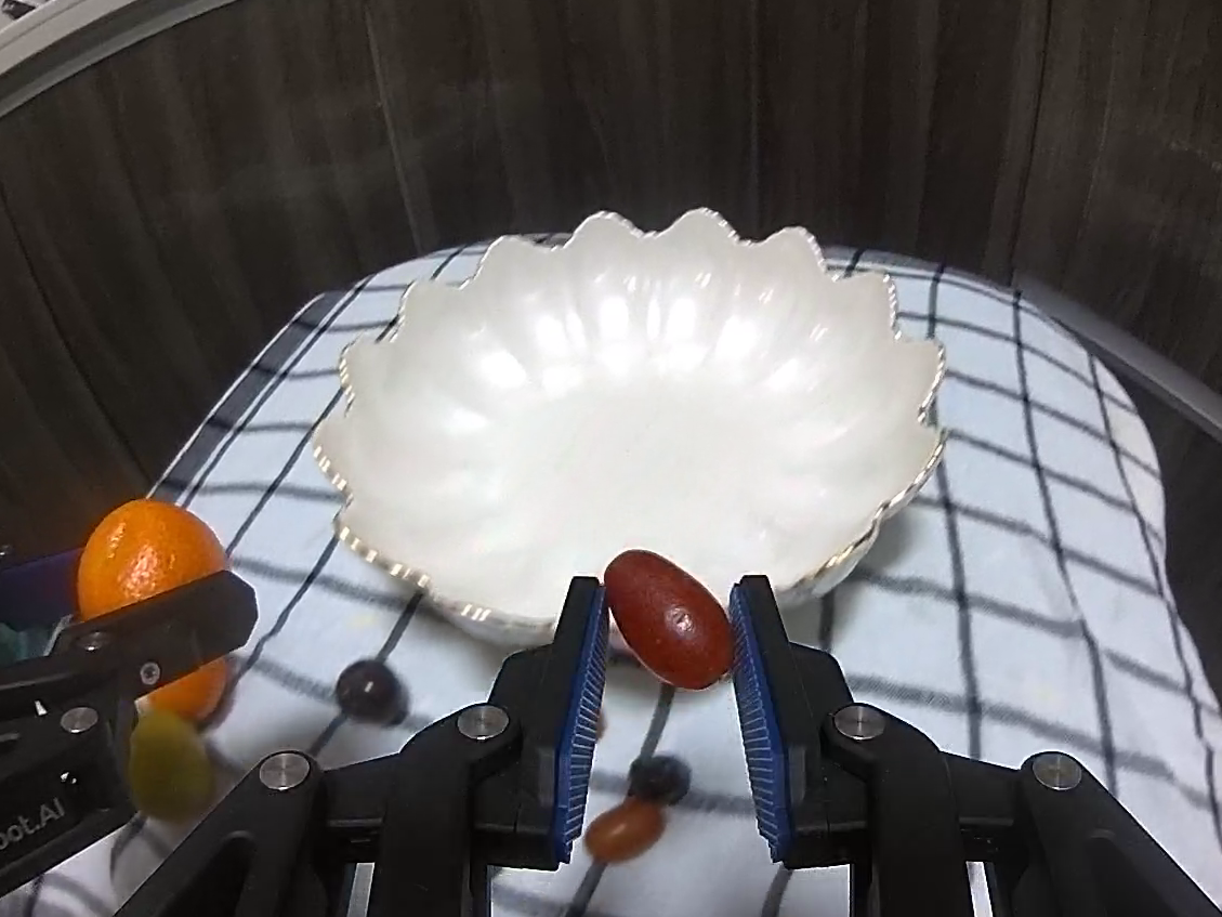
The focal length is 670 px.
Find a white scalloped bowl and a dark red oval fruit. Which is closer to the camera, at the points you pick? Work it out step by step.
White scalloped bowl: pixel (697, 395), depth ≈ 36.9 cm
Dark red oval fruit: pixel (672, 625), depth ≈ 10.9 cm
Depths: 10.9 < 36.9
Closer: dark red oval fruit
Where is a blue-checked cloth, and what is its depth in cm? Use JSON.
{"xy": [1010, 615], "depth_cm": 24.8}
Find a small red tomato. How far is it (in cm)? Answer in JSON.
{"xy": [625, 830], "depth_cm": 18.7}
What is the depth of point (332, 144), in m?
0.537
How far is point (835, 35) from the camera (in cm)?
61.3
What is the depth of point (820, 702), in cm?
7.8
